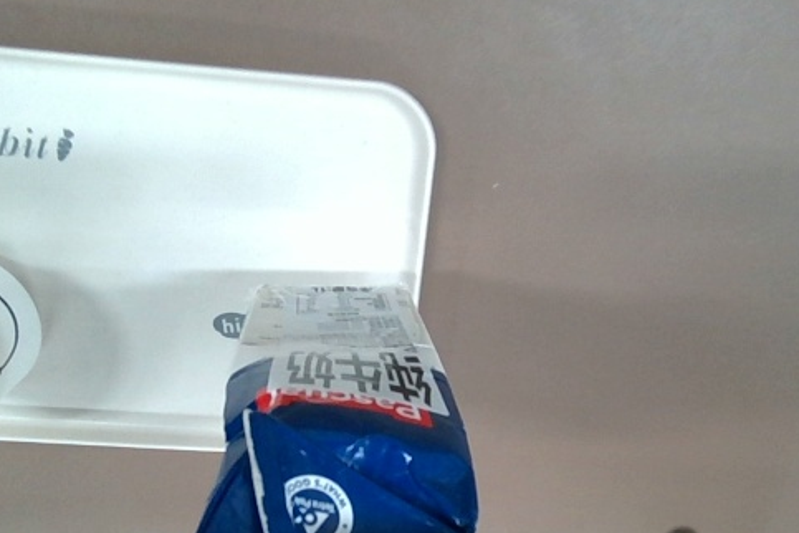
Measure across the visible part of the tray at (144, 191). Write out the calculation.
Physical size ≈ 22.1 cm
Opposite edges: (112, 443), (148, 63)
Apparent size = sqrt((148 - 112)^2 + (443 - 63)^2) = 382 px
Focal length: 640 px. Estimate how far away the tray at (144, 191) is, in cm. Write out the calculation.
Depth = focal length * physical size / apparent size = 640 * 22.1 / 382 = 37.0 cm
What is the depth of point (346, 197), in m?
0.350
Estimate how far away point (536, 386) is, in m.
0.407
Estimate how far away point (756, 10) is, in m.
0.331
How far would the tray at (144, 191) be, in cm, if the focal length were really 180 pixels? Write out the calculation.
Depth = focal length * physical size / apparent size = 180 * 22.1 / 382 = 10.4 cm
